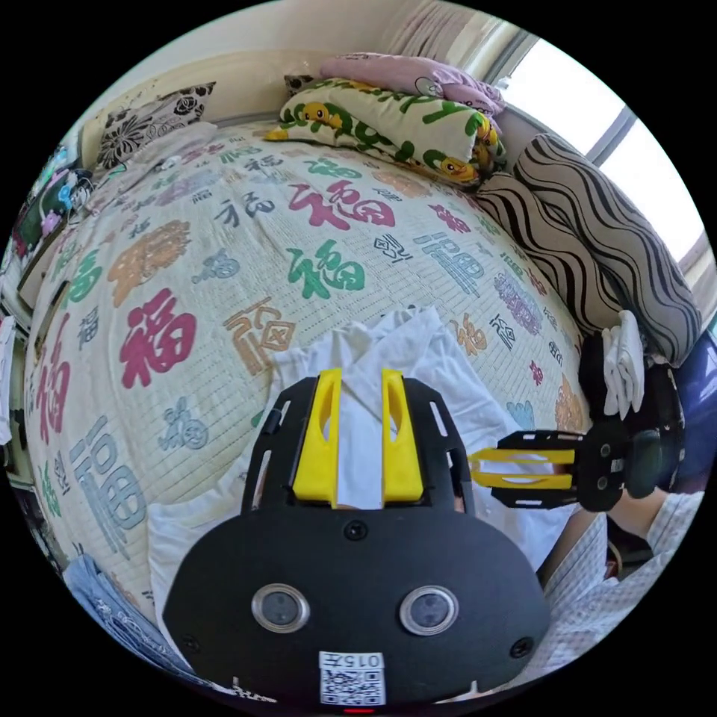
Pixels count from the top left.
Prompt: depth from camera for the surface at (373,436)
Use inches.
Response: I'd say 7.1 in.

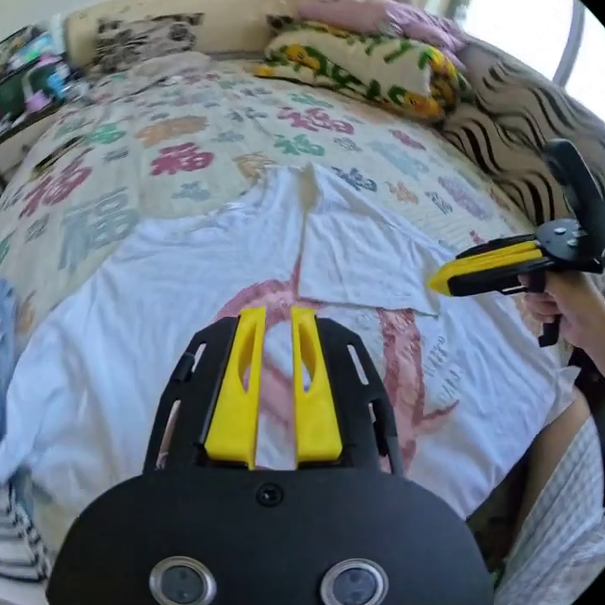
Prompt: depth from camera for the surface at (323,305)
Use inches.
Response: I'd say 9.4 in.

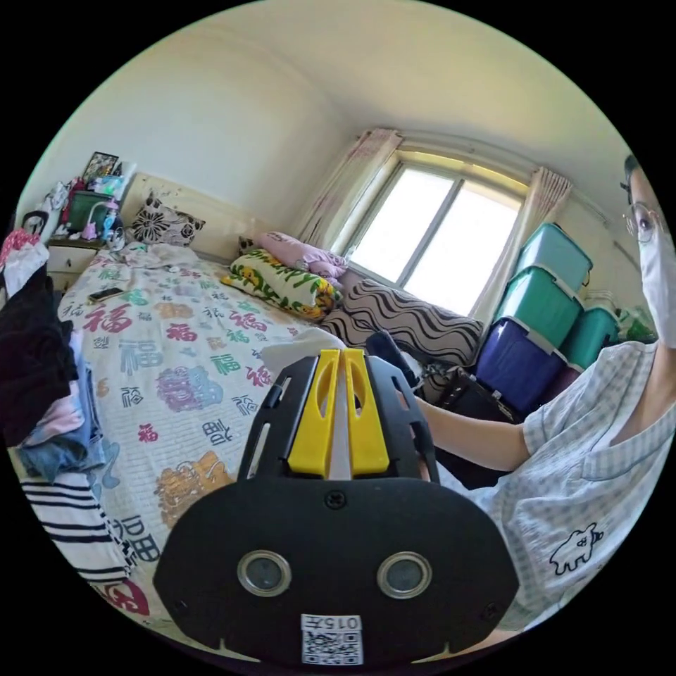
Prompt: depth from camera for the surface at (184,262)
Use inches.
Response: I'd say 37.1 in.

